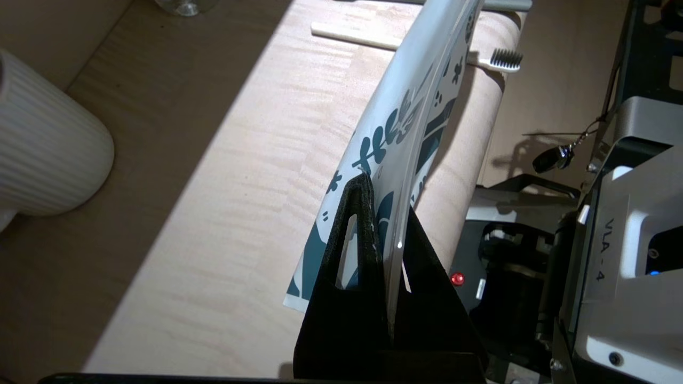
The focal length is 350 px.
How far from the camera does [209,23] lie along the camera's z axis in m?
0.32

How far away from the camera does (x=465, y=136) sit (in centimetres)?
27.5

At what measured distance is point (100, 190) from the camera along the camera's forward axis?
27.4 cm

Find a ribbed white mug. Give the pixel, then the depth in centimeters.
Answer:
(48, 155), 22.4 centimeters

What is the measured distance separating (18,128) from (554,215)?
854 mm

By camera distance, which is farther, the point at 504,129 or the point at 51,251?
the point at 504,129

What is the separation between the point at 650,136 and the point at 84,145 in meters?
0.51

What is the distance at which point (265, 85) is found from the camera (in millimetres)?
297

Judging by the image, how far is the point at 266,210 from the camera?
260 millimetres

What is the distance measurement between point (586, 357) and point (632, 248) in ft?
0.34

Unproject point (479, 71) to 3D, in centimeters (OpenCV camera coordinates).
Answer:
(11.7, -10.6, 29.2)

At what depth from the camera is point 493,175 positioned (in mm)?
1043

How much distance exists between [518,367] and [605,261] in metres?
0.47

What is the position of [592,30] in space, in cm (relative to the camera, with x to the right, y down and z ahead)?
(87.6, -57.8, 120.1)

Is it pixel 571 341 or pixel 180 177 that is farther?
pixel 571 341

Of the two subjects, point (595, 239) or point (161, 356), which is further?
point (595, 239)

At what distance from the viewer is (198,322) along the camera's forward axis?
236 millimetres

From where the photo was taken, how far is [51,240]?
10.34 inches
